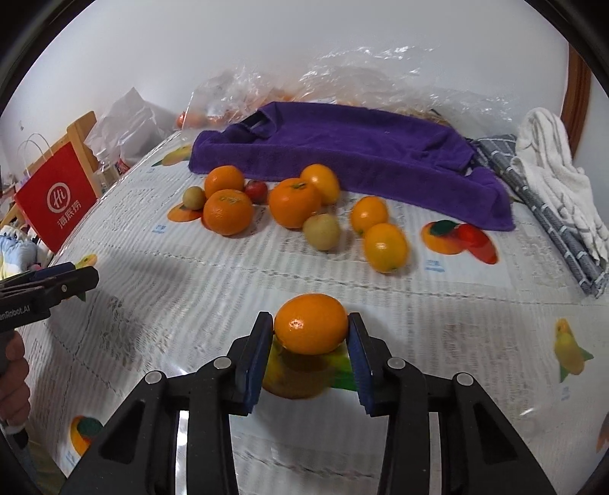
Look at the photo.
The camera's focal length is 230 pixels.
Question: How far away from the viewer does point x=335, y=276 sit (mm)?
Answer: The camera is 160mm from point x=335, y=276.

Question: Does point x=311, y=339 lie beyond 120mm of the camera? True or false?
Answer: False

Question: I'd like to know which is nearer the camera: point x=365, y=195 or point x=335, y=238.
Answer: Point x=335, y=238 is closer to the camera.

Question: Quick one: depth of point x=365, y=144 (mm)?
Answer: It's roughly 290mm from the lens.

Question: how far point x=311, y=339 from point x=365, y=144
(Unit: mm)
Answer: About 283mm apart.

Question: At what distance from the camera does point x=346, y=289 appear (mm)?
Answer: It's about 153mm away.

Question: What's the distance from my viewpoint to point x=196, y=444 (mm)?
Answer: The camera is 40mm from point x=196, y=444.

